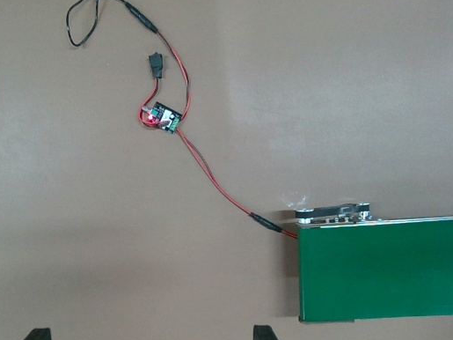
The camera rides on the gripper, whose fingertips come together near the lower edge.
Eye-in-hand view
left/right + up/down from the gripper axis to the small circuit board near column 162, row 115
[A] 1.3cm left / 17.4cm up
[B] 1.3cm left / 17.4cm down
A
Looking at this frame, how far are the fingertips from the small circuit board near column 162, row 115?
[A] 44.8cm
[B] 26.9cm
A
